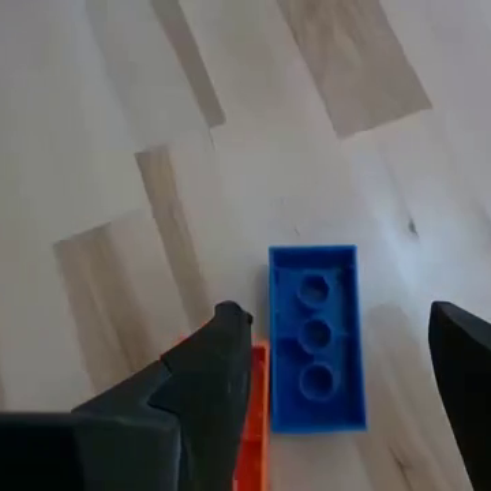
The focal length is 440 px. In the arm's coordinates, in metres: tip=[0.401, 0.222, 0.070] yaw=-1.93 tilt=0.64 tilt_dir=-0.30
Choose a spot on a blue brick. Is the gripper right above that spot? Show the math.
Blue brick: at (315, 338)
Spot straight below the gripper: (331, 339)
Error right in the image ~ -0.006 m
Error up in the image ~ 0.001 m
Image right, in the arm's axes = (cos(yaw), sin(yaw)) = (cos(-1.93), sin(-1.93)) = (-0.352, -0.936)
Image up, in the arm's axes = (-sin(yaw), cos(yaw)) = (0.936, -0.352)
Move = error right * image right + error up * image up = -0.006 * (-0.352, -0.936) + 0.001 * (0.936, -0.352) = (0.003, 0.005) m
New position = tip + move = (0.401, 0.222) + (0.003, 0.005) = (0.404, 0.227) m
Length of the move = sqrt(0.003**2 + 0.005**2) = 0.006 m
Lined up (within 0.02 m)? 0.006 < 0.02, so yes
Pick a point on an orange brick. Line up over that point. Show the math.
Orange brick: at (258, 411)
Spot straight below the gripper: (331, 339)
Error right in the image ~ -0.025 m
Error up in the image ~ -0.024 m
Image right, in the arm's axes = (cos(yaw), sin(yaw)) = (cos(-1.93), sin(-1.93)) = (-0.352, -0.936)
Image up, in the arm's axes = (-sin(yaw), cos(yaw)) = (0.936, -0.352)
Move = error right * image right + error up * image up = -0.025 * (-0.352, -0.936) + (-0.024) * (0.936, -0.352) = (-0.014, 0.032) m
New position = tip + move = (0.401, 0.222) + (-0.014, 0.032) = (0.387, 0.254) m
Length of the move = sqrt((-0.014)**2 + 0.032**2) = 0.035 m
Lined up already (within 0.02 m)? 0.035 >= 0.02, so no
